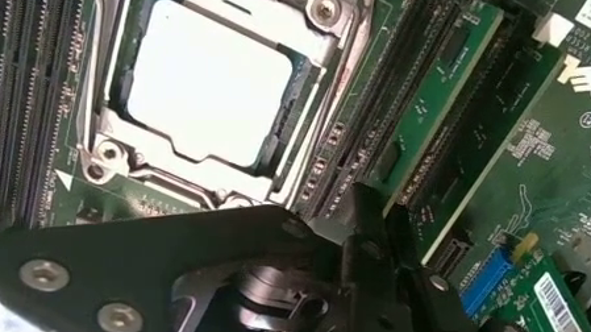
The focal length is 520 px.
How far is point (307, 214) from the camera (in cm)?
18.3
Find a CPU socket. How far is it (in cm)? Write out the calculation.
Location: (227, 49)
Opposite edges: (92, 50), (346, 89)
Size in the image = √((346 − 92)² + (89 − 50)²) = 257 px
True size ≈ 7.8 cm
Depth = focal length × true size ÷ size in the image = 520 × 7.8 ÷ 257 = 15.8 cm
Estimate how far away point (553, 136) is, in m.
0.166
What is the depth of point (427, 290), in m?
0.126
